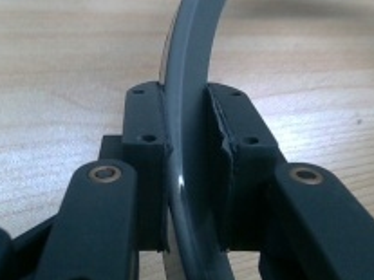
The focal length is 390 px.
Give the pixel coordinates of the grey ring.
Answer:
[194,84]

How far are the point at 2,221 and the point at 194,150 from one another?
8.3 cm

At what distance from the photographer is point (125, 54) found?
0.571 ft

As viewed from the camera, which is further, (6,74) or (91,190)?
(6,74)

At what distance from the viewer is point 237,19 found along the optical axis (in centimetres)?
20.2

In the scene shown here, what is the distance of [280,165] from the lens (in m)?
0.082

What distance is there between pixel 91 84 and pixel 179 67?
73 mm

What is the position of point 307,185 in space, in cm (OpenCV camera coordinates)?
(2.2, 0.8, 7.5)

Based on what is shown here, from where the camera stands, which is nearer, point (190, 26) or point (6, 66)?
point (190, 26)

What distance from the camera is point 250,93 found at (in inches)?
7.47

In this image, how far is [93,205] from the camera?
67mm

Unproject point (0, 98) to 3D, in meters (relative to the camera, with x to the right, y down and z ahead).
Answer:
(-0.074, -0.016, 0.150)

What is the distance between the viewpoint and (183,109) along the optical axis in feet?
0.328

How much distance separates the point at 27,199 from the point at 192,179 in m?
0.078

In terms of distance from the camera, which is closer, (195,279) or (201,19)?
(195,279)

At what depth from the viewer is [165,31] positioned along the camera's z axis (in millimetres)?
185

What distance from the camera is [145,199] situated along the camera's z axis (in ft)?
0.277
